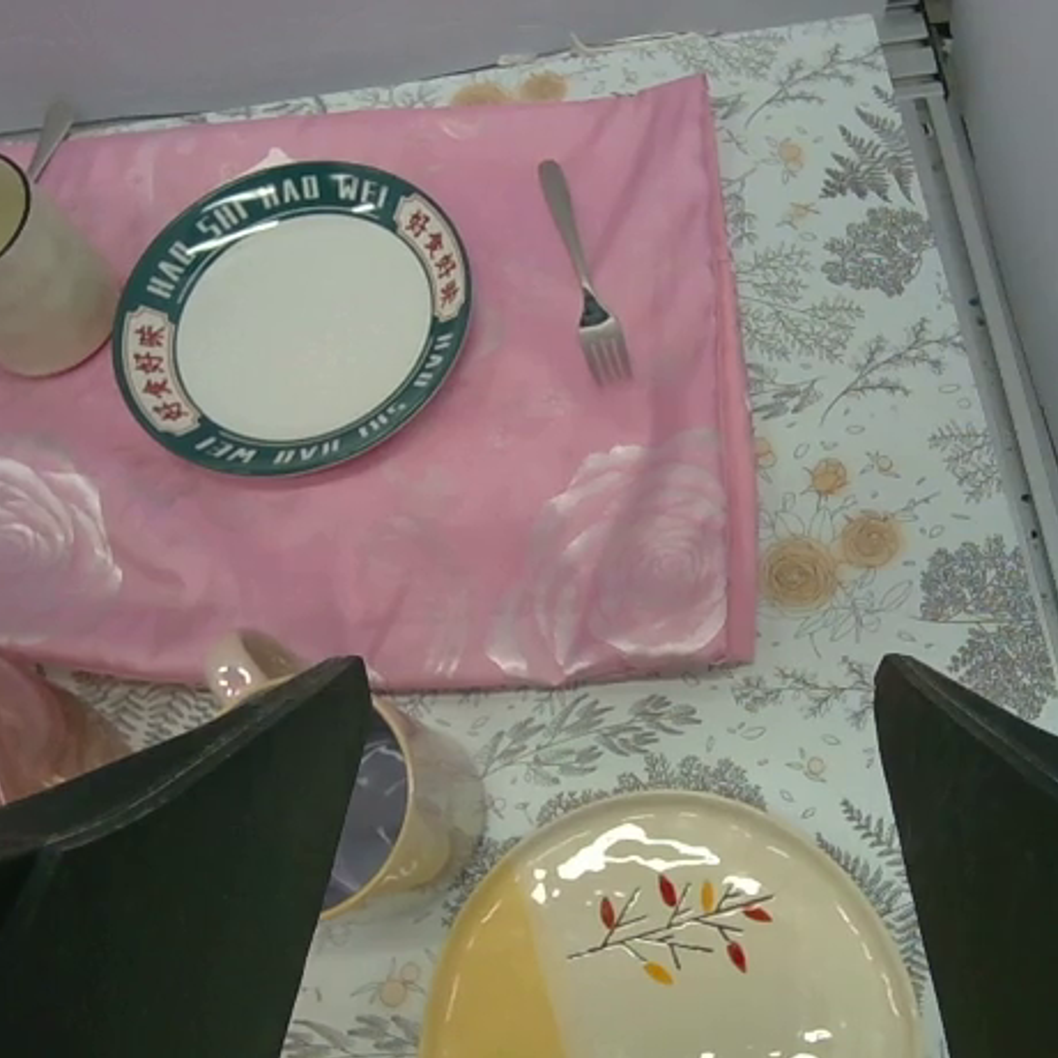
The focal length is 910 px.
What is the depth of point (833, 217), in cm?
51.4
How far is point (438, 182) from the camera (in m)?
0.528
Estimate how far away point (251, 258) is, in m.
0.518
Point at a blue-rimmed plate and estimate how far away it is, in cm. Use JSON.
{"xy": [290, 323], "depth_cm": 50.4}
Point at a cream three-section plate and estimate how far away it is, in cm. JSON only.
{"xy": [663, 948], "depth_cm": 39.5}
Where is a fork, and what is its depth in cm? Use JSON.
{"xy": [603, 339], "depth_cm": 49.0}
